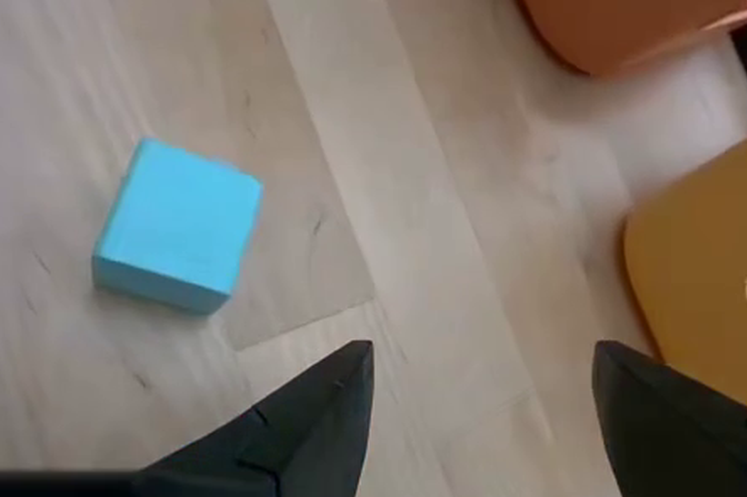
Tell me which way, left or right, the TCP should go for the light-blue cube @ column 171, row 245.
left
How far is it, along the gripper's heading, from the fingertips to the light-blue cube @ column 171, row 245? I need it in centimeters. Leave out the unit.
1.9
